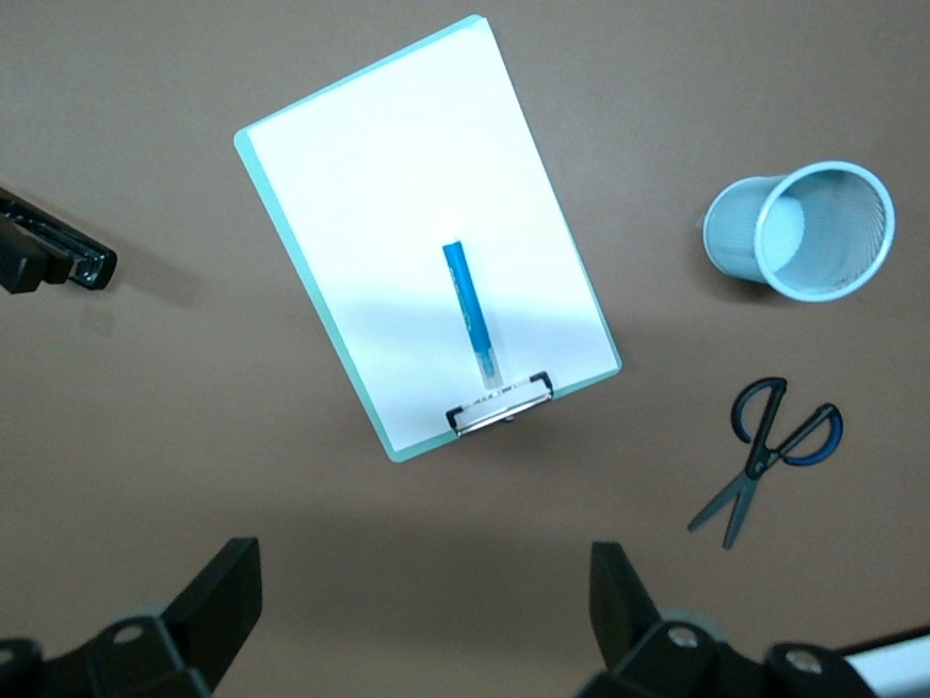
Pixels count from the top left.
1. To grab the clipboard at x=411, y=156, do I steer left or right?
left
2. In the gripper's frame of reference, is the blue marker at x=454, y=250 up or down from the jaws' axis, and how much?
10.6 cm up
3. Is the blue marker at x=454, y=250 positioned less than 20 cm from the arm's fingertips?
no
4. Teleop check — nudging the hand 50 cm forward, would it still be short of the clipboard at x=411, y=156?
no
